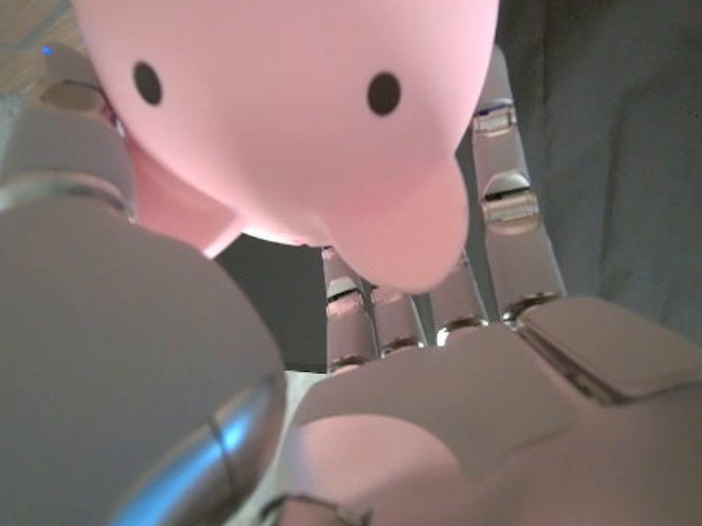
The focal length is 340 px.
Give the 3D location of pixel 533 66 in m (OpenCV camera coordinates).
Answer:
(0.255, -0.251, 0.482)

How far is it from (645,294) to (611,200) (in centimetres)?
15.6

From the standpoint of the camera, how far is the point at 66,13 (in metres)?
0.505

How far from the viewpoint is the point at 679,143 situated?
451 millimetres

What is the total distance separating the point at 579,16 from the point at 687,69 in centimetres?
14.2

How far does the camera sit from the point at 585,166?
19.82 inches

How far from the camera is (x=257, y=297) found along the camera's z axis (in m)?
0.933

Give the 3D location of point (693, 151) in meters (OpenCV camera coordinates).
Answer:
(0.449, -0.134, 0.449)

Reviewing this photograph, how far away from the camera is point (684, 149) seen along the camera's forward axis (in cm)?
45.2

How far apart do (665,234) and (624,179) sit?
9.9 centimetres

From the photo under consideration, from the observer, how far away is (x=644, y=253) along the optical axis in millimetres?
516

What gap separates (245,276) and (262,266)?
71mm

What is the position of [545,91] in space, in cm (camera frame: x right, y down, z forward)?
(27.5, -22.2, 48.6)

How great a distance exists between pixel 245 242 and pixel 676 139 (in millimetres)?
818

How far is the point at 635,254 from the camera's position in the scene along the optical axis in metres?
0.522

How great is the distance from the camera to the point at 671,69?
428 mm

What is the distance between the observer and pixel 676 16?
16.11 inches
